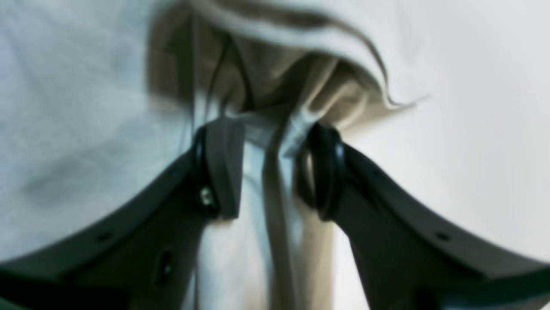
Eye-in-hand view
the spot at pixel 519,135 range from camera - 7.2 inches
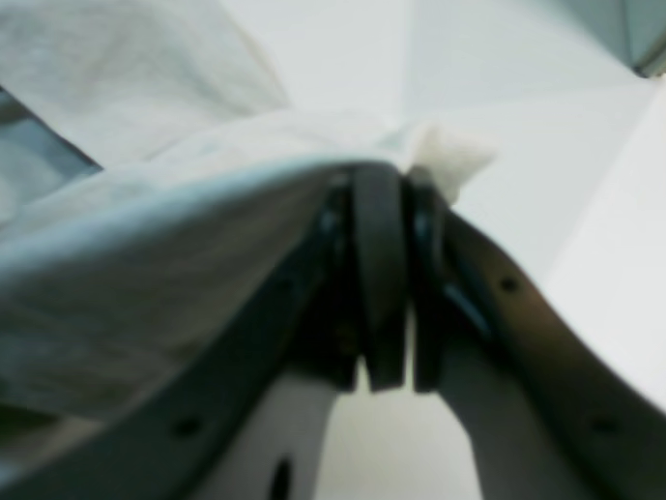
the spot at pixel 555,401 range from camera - 2.3 inches
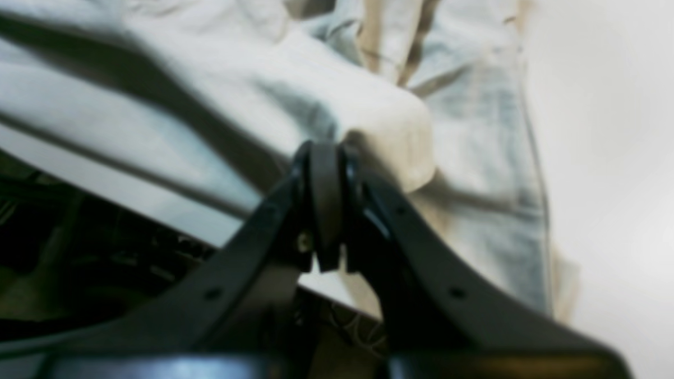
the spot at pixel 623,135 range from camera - 6.8 inches
